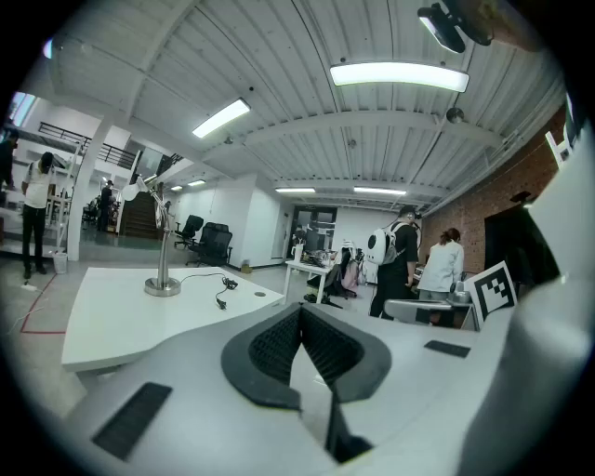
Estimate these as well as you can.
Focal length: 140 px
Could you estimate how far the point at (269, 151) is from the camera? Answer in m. Depth: 2.73 meters.
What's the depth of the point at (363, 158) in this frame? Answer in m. Somewhere near 2.41 meters.
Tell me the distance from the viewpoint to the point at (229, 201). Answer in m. Looks like 4.05 meters.
